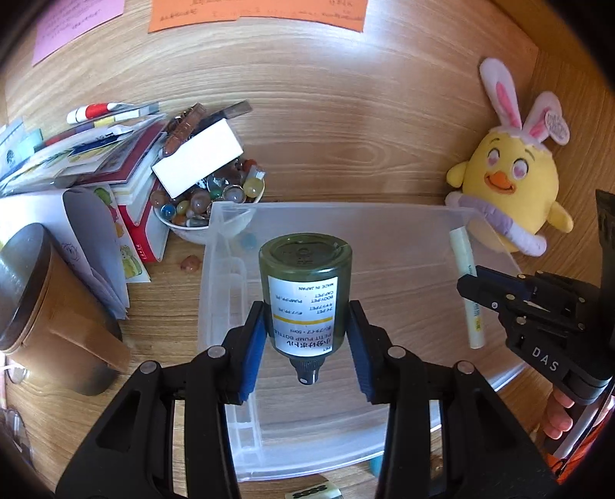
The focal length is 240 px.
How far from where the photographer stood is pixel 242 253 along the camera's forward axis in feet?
0.628

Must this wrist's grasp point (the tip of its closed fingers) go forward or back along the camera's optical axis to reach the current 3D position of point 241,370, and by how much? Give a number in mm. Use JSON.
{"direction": "back", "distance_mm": 61}

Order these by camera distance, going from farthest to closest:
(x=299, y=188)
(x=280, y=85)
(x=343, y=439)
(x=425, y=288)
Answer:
1. (x=299, y=188)
2. (x=425, y=288)
3. (x=280, y=85)
4. (x=343, y=439)

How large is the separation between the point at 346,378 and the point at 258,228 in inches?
5.18

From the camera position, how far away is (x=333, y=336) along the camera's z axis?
0.101 m

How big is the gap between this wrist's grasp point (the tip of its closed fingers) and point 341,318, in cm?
3.3

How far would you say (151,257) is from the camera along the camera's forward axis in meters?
0.179

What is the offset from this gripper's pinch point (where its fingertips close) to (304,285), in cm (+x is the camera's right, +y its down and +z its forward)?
(-0.1, -2.0, -4.0)

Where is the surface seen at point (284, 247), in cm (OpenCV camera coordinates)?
(-1.0, 0.0, 10.7)

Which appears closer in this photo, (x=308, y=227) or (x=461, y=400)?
(x=461, y=400)

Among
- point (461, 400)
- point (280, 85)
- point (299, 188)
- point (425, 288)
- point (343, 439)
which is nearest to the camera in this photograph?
point (461, 400)

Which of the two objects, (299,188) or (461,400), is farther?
(299,188)

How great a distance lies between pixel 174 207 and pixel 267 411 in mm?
175

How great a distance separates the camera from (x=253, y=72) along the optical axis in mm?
176

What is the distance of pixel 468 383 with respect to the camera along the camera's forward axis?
2.13 inches

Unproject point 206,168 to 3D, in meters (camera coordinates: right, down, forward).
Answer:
(-0.080, -0.063, 0.167)

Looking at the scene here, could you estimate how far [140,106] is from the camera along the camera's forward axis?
15.9 centimetres

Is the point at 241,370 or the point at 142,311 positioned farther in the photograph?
the point at 142,311

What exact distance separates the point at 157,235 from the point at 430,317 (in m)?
0.267

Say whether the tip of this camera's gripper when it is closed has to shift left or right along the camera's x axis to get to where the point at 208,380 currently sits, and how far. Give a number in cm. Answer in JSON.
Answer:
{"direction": "left", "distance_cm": 3.1}

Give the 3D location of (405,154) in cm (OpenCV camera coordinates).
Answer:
(13.3, -12.7, 28.3)

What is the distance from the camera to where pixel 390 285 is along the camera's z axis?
21.8 cm

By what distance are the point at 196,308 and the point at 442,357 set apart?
22.1 cm

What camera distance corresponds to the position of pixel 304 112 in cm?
22.0

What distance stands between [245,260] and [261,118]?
0.146m

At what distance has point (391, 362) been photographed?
0.071 metres

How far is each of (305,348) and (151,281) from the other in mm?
173
